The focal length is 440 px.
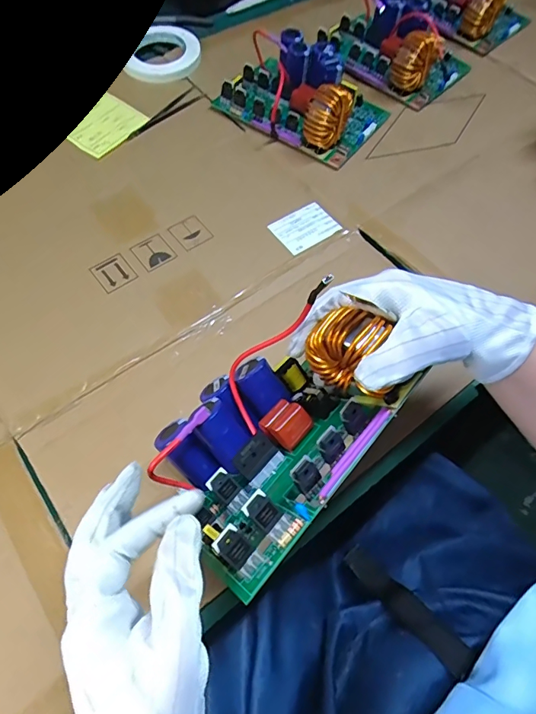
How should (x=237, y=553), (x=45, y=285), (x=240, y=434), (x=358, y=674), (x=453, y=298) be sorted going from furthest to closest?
(x=45, y=285)
(x=358, y=674)
(x=240, y=434)
(x=453, y=298)
(x=237, y=553)

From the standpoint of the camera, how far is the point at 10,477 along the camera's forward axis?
0.358 metres

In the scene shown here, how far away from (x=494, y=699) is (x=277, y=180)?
50.6 cm

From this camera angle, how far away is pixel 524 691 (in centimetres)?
26.0

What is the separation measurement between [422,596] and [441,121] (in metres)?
0.557

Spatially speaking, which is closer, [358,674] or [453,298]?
[453,298]

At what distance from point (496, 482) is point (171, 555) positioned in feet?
3.359

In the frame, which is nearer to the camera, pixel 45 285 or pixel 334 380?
pixel 334 380

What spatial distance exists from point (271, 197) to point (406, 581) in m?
0.433

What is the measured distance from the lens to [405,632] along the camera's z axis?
0.377 meters

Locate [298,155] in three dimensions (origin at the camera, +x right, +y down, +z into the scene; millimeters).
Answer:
(36, -244, 540)

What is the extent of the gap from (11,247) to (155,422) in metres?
0.257

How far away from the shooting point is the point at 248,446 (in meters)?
0.303

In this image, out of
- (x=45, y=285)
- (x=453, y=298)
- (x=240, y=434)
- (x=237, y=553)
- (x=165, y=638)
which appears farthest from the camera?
(x=45, y=285)

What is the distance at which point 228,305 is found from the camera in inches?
17.37

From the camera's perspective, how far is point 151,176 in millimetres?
526

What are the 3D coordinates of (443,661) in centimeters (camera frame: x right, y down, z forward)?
(13.5, 23.3, 34.1)

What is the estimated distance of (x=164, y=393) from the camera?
398 mm

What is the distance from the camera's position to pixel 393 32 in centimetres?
61.9

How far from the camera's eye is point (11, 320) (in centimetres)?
42.7

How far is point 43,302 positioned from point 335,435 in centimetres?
32.9

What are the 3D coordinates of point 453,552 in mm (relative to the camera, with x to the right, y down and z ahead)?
(186, 196, 447)
